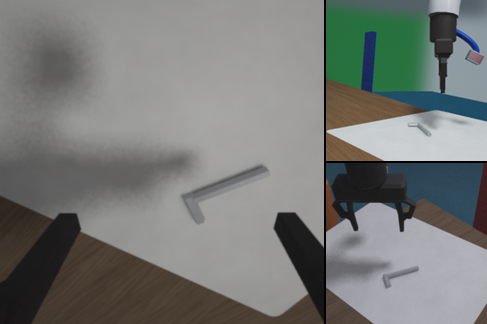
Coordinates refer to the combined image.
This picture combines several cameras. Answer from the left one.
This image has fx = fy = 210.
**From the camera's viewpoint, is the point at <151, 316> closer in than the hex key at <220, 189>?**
No

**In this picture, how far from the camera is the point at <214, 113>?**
15.4 centimeters

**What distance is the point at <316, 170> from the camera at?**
16.8 centimeters

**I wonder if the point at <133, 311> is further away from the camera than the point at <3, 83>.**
Yes

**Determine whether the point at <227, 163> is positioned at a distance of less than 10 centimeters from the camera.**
No

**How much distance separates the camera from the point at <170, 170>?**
17.6 centimeters

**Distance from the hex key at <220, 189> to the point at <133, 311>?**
19.2 centimeters

